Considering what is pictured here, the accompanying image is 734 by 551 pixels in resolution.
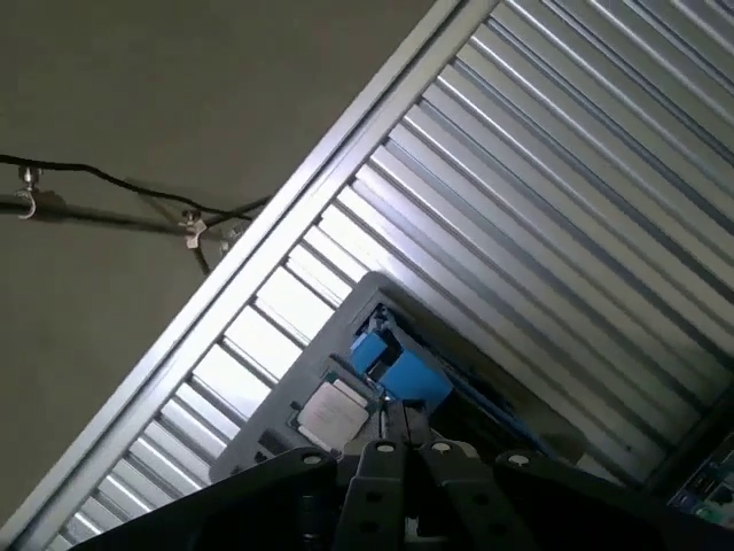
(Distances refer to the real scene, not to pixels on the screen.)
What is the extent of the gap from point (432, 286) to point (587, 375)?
0.138 metres

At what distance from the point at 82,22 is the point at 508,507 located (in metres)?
1.450

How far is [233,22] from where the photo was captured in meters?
1.109

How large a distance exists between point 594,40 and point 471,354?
0.841 feet

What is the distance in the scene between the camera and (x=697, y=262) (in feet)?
1.115

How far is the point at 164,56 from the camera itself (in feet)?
3.661

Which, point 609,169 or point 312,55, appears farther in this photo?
point 312,55

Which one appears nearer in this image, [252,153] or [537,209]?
[537,209]

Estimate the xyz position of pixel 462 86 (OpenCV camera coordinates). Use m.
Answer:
(0.071, -0.146, 0.341)

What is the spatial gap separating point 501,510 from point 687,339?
340 millimetres

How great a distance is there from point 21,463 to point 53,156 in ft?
2.657

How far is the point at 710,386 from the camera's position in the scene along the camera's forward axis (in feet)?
1.121

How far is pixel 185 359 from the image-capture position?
34.8cm

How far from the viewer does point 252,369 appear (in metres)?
0.348

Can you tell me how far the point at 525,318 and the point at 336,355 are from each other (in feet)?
0.482

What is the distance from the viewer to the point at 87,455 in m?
0.353

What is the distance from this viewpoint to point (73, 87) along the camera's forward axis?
112.3 cm

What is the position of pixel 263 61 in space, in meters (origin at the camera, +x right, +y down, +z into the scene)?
(-0.264, -0.538, 1.110)

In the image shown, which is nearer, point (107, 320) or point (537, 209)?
point (537, 209)

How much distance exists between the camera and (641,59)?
33.9cm

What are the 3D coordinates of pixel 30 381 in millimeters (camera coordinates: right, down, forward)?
(-889, 271, 1165)
